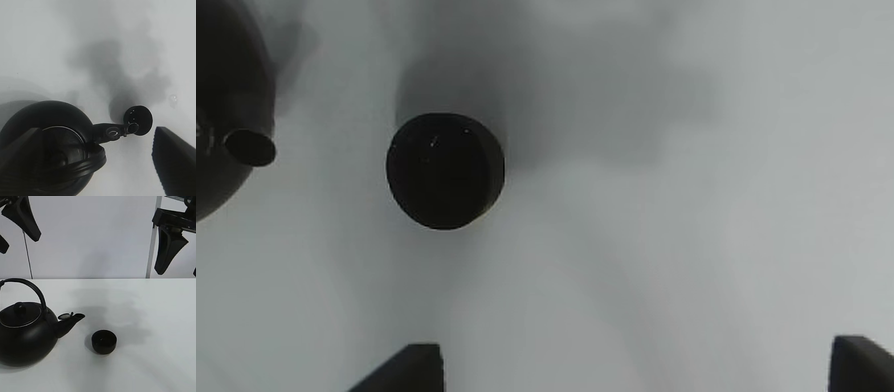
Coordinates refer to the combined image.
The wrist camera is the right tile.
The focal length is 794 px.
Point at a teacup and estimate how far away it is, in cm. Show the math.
Pixel: (444, 171)
Endpoints: (386, 171), (505, 171)
Size in pixels = 505 − 386 = 119 px
Actual size ≈ 4.5 cm
Distance from the camera = focal length × actual size / size in pixels = 794 × 4.5 / 119 = 30.0 cm
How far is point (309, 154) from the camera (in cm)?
33.0
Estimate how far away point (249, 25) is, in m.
0.319
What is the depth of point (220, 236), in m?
0.346
